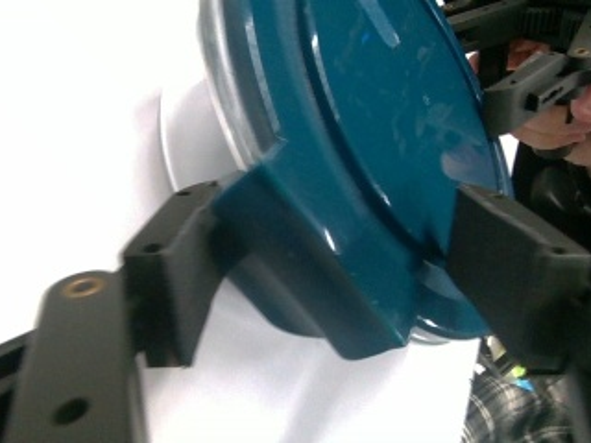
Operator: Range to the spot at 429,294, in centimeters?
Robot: I'd estimate 10.2 cm.
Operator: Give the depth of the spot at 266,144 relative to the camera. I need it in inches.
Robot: I'd say 3.3 in.
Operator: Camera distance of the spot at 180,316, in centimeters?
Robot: I'd estimate 7.8 cm.
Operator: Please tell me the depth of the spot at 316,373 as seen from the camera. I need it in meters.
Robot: Somewhere near 0.153 m.
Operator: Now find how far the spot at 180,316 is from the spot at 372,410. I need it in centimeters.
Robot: It comes to 11.7 cm.
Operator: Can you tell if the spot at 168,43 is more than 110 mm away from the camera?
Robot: Yes
